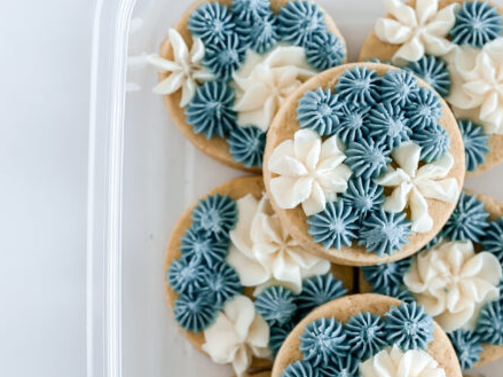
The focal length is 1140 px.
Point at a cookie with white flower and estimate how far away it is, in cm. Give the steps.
Pixel: (364, 164)
Opposite edges: (319, 253), (408, 72)
Size in the image = √((408 - 319)² + (253 - 72)²) = 202 px
True size ≈ 6.4 cm
Distance from the camera = focal length × true size / size in the image = 1140 × 6.4 / 202 = 36.1 cm
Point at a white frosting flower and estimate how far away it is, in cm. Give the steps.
Pixel: (268, 249)
Opposite edges: (236, 202), (300, 290)
Size in the image = √((300 - 236)² + (290 - 202)²) = 109 px
True size ≈ 3.7 cm
Distance from the camera = focal length × true size / size in the image = 1140 × 3.7 / 109 = 38.7 cm
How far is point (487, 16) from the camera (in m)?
0.392
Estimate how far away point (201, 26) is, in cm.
39.0
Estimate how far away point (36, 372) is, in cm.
41.8
